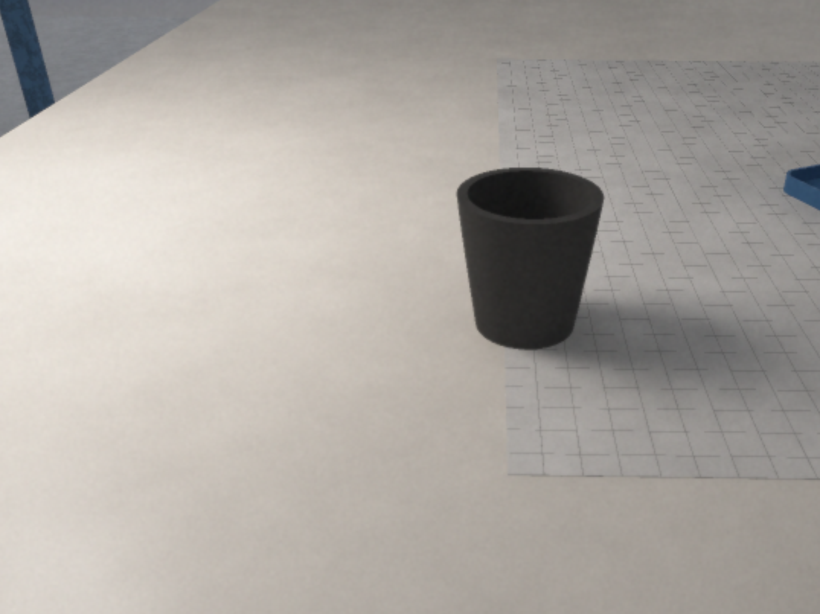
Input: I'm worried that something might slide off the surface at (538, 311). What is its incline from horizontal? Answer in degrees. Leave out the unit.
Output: 82
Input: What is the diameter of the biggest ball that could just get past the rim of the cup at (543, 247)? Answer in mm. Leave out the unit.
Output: 52
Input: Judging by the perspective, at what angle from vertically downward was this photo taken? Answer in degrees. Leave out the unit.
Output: 60
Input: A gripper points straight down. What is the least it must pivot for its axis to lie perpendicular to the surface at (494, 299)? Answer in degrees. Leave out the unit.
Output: 82
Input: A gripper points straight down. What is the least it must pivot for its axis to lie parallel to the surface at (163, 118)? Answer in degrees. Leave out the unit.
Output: 90
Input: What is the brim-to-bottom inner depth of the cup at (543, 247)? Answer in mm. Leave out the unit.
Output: 60
